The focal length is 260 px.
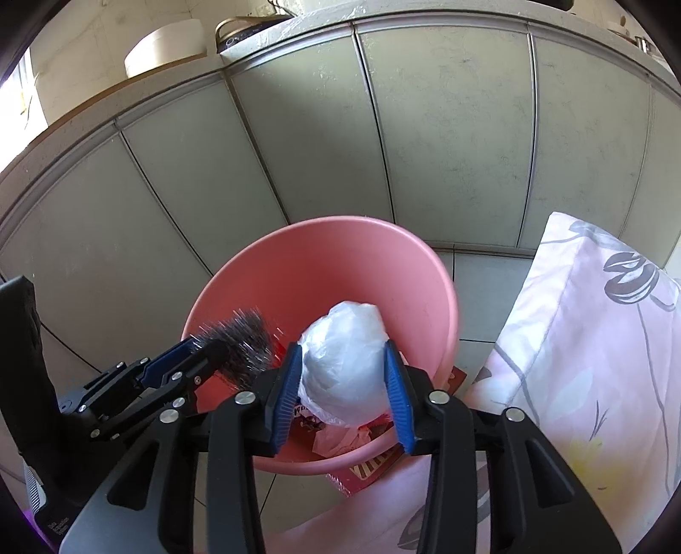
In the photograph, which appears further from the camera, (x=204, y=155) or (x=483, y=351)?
(x=483, y=351)

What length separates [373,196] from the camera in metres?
0.737

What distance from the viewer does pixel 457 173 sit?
23.24 inches

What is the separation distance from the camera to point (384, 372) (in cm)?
10.7

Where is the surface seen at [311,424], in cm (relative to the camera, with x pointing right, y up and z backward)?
(-3.2, -15.3, -25.1)

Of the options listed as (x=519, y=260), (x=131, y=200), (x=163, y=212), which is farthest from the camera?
(x=519, y=260)

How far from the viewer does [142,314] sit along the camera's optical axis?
43.2 cm

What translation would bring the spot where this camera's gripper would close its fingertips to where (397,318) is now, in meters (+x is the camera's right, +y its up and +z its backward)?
(0.062, -0.005, -0.157)

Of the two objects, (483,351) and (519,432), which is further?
(483,351)

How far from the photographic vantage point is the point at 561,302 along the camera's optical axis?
134 mm

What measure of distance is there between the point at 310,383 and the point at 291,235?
177mm

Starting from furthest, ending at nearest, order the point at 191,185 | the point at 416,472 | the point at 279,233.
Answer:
the point at 191,185
the point at 279,233
the point at 416,472

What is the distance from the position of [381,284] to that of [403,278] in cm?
3.9

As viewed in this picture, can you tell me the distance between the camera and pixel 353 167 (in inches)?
26.73

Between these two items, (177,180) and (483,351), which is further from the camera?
(483,351)

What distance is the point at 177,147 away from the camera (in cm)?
45.6

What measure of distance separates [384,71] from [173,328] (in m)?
0.762

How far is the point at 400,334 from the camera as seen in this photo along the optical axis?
29.7cm

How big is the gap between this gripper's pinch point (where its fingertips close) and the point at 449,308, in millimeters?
76

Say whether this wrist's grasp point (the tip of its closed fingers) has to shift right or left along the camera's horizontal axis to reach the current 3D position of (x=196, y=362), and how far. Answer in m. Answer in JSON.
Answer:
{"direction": "left", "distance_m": 0.090}

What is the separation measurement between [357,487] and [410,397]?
11.80 inches

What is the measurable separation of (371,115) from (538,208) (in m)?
0.518

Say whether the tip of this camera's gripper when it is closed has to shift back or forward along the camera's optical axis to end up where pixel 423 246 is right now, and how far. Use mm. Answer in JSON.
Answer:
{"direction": "forward", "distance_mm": 67}

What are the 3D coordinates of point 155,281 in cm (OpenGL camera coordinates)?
(-39.8, 0.1, -46.1)

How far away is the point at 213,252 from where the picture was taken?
2.015 feet

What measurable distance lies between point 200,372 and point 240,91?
29.70 inches

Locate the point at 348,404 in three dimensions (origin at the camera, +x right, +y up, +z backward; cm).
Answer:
(0.4, -5.7, -11.2)
